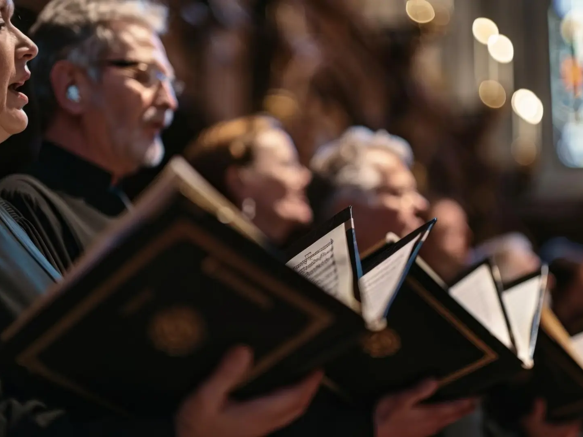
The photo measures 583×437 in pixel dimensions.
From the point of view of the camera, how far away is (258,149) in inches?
123

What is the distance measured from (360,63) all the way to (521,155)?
5.80m

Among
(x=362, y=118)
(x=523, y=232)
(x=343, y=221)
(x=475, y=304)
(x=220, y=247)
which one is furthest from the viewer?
(x=523, y=232)

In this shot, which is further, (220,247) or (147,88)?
(147,88)

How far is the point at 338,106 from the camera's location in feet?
23.1

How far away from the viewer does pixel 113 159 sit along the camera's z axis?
7.87ft

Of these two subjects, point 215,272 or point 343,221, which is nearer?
point 215,272

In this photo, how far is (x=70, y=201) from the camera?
2262mm

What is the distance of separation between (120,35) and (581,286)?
16.5ft

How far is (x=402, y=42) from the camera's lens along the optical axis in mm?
8470

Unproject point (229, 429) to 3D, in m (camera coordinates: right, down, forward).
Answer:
(-0.08, 0.28, 1.20)

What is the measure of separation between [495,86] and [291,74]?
783 centimetres

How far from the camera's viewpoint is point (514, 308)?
2.26 metres

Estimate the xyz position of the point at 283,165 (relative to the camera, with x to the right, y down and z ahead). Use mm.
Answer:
(-27, -186, 3162)

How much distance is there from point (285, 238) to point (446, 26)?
9516mm

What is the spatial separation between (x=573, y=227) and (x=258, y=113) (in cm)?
784

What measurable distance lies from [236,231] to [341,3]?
657cm

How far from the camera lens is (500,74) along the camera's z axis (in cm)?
1368

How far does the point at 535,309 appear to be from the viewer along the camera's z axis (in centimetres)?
214

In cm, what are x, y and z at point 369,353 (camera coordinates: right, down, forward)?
(14, 24, 156)

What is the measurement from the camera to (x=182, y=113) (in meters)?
4.62

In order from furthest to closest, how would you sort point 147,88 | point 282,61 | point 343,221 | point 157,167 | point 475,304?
point 282,61
point 157,167
point 147,88
point 475,304
point 343,221

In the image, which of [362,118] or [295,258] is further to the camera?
[362,118]
